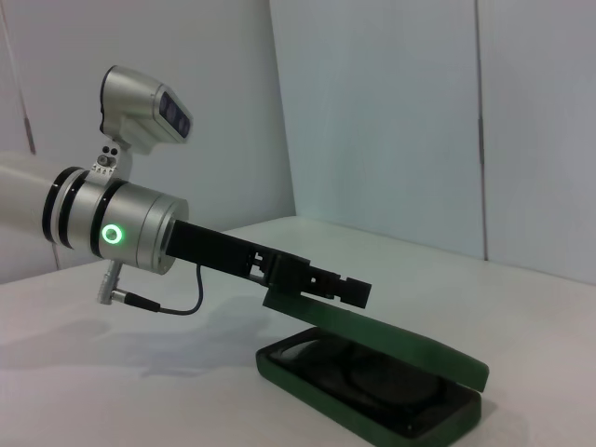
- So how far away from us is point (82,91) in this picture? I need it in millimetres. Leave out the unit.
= 763
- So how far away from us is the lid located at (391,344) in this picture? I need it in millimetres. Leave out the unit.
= 366
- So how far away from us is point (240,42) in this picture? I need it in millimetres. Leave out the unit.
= 892
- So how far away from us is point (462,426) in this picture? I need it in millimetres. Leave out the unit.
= 350
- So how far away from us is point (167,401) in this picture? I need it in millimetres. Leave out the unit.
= 417
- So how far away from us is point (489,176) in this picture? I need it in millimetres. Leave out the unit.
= 613
